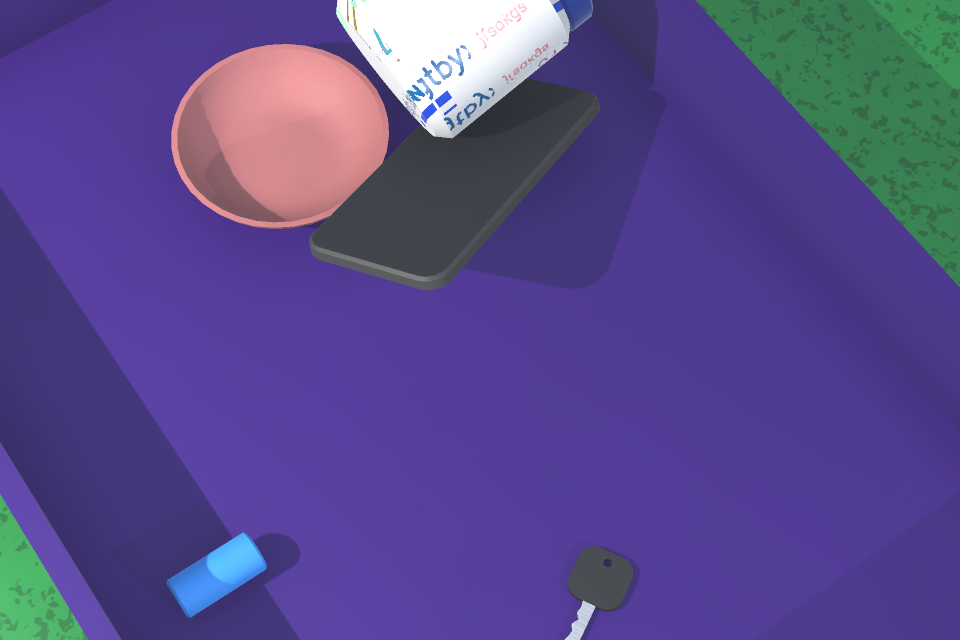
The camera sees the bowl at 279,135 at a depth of 863 mm.
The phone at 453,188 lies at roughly 802 mm from the camera.
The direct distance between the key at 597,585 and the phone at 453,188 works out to 199 mm.
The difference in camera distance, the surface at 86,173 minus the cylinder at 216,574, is 114 mm.
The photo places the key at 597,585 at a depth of 759 mm.
